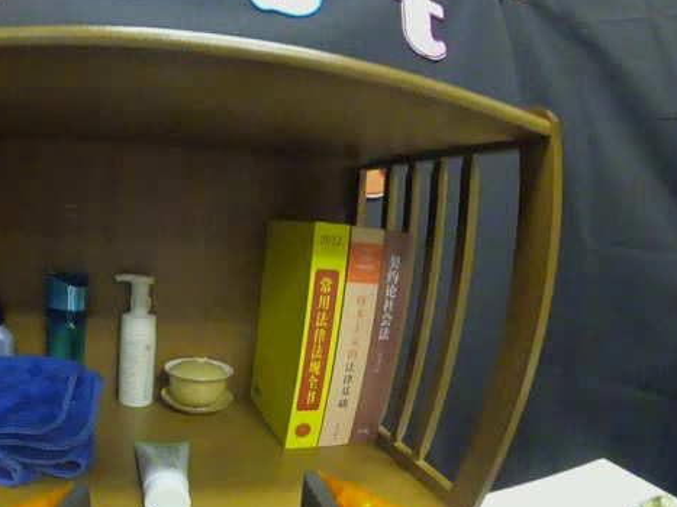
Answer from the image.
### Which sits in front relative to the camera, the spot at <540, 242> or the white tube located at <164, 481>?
The white tube located at <164, 481> sits closer.

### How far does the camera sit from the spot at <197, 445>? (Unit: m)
That's 0.452 metres.

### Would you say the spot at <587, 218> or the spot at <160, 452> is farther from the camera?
The spot at <587, 218>, by depth.

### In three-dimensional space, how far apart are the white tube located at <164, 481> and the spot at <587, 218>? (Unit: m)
My estimate is 1.254 metres.

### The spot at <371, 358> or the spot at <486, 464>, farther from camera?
That would be the spot at <371, 358>.

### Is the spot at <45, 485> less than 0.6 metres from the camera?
yes

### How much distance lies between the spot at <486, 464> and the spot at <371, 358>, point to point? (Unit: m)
0.196 metres

